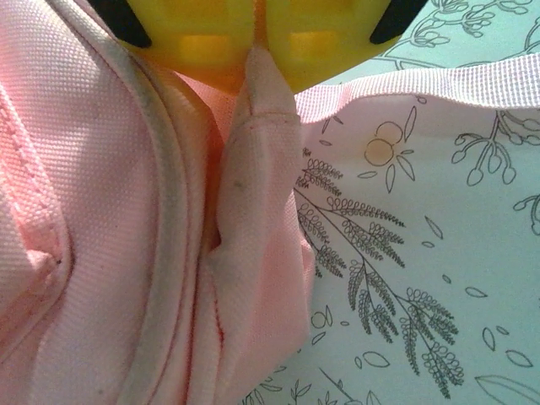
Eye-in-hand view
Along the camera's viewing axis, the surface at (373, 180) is 12.3 cm out.
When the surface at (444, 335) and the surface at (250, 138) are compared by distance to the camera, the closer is the surface at (250, 138).
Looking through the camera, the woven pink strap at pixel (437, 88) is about 11.7 cm away.
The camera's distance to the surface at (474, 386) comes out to 10.3 cm.
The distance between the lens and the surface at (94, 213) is 8.5 cm.
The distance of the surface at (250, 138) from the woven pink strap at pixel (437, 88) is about 8.2 cm.
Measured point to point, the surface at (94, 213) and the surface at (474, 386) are 12.5 cm apart.
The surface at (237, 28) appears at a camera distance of 6.0 cm.
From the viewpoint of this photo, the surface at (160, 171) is 8.0 cm away.
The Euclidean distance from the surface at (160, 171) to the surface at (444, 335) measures 10.3 cm.
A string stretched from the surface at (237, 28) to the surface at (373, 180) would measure 8.1 cm.
